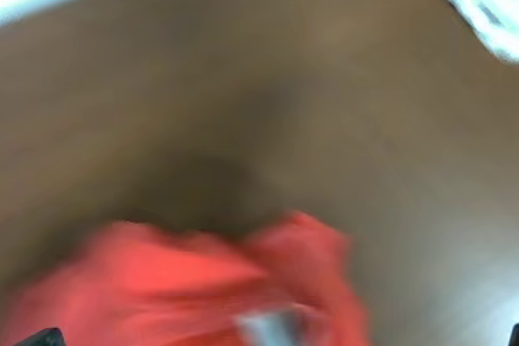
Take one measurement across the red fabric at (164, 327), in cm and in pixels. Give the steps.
True size ≈ 24.7 cm
Edge pixels: (4, 327), (364, 327)
Apparent size = 364 - 4 = 360 px
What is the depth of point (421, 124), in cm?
40.2
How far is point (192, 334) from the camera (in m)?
0.265
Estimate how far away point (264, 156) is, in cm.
37.0
